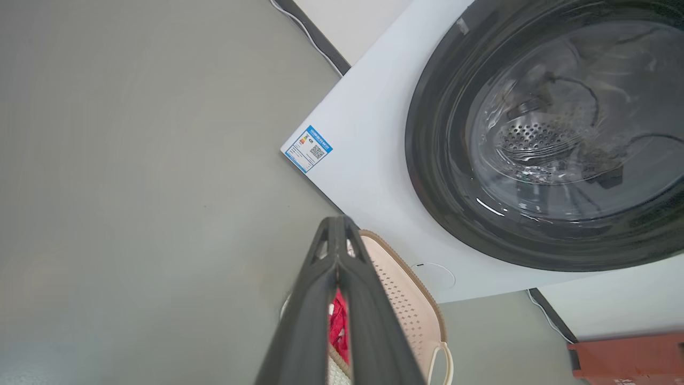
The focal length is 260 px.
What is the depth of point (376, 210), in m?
0.61
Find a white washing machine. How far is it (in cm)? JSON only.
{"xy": [490, 143], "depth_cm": 45.5}
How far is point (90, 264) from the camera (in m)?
0.33
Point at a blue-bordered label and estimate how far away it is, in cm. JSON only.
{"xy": [310, 148], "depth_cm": 58.4}
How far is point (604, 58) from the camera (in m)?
0.33
